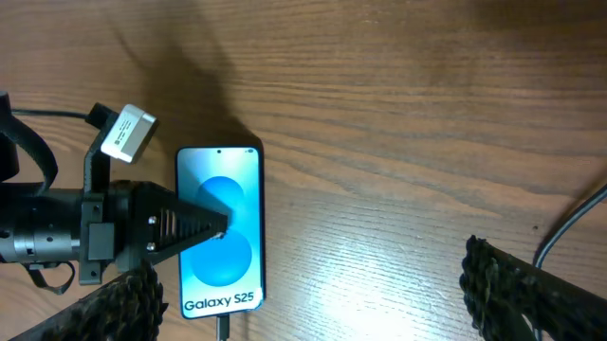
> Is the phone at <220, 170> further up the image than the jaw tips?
yes
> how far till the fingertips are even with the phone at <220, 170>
0.18 m
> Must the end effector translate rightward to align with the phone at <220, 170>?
no
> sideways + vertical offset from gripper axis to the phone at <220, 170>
0.07 m to the left; 0.05 m down
